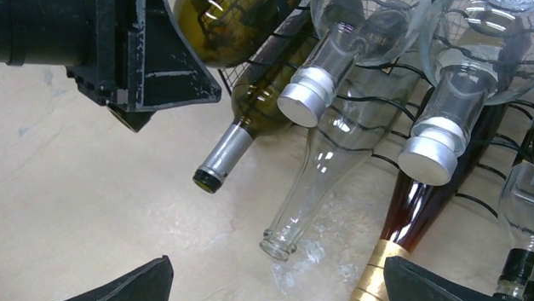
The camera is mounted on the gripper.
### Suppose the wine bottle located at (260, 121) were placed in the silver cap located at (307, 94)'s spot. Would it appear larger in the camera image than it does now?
Yes.

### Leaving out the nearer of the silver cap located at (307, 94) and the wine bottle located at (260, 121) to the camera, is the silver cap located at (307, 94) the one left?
No.

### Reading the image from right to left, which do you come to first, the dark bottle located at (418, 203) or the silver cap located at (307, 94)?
The dark bottle.

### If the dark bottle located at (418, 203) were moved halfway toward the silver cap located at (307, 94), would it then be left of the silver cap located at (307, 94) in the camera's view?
No.

